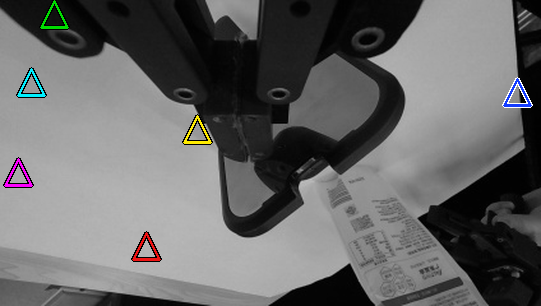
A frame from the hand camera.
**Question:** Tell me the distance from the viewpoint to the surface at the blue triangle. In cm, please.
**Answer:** Looks like 34.1cm.

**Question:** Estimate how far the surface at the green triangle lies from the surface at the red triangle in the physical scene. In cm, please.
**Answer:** My estimate is 32.0cm.

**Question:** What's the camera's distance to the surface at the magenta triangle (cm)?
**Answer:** Close to 21.7cm.

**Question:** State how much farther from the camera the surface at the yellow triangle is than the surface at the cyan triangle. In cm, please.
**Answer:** I'd say 6.2cm.

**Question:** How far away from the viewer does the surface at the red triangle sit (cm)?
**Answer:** It's about 32.1cm away.

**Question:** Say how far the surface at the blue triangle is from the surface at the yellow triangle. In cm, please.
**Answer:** Roughly 38.7cm in a straight line.

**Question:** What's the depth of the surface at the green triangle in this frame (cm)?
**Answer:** The camera is 5.2cm from the surface at the green triangle.

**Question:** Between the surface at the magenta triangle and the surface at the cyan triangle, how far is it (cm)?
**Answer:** About 8.4cm, straight-line.

